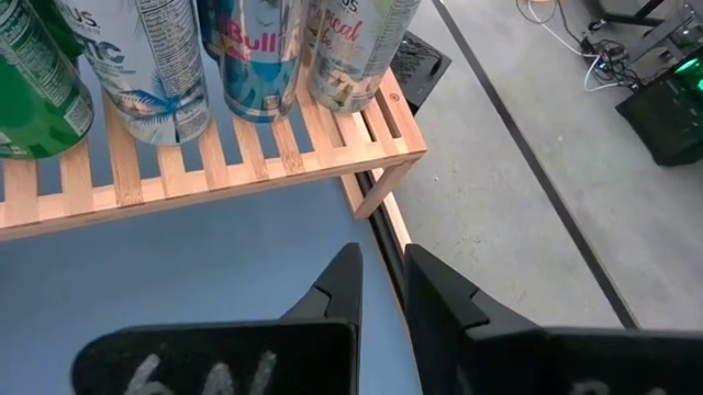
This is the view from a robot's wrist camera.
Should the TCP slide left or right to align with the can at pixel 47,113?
Left
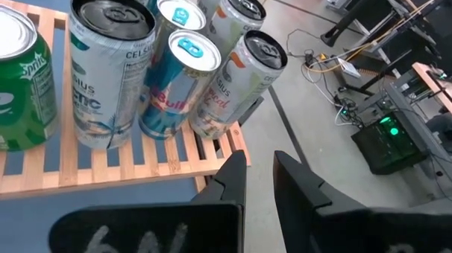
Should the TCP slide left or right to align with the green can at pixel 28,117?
Left
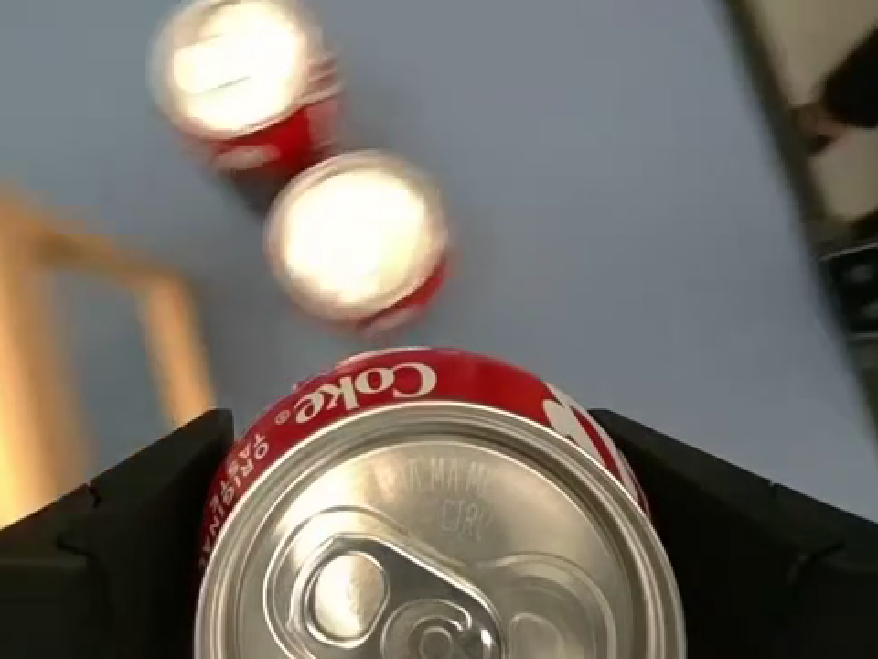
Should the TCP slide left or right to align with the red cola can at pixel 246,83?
Left
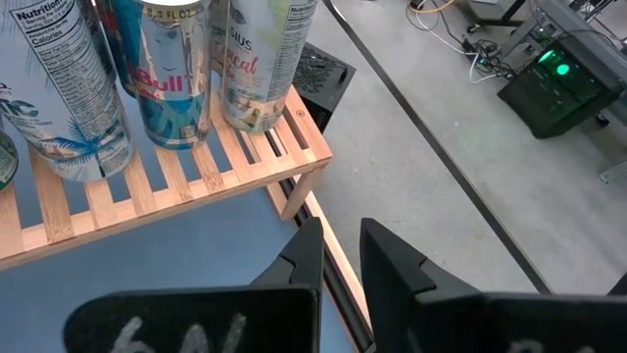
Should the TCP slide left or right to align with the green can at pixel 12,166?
Left
